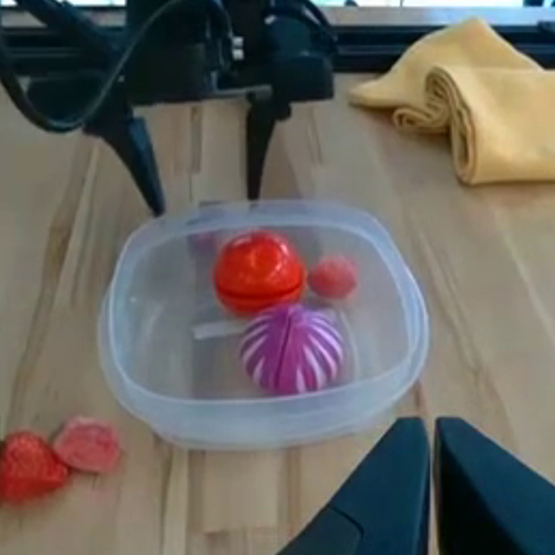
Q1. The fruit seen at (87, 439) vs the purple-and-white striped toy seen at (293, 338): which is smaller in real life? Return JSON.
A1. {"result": "fruit"}

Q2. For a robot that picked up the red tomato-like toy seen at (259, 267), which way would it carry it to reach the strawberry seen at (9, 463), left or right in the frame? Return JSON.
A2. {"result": "left"}

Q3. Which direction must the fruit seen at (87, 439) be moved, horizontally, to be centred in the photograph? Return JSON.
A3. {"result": "right"}

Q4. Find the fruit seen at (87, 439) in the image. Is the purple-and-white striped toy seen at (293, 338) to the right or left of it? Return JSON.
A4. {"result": "right"}

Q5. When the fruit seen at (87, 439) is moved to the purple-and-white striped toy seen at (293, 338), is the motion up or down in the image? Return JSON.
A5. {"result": "up"}

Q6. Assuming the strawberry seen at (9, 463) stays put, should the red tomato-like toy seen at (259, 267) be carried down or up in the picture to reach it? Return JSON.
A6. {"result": "down"}

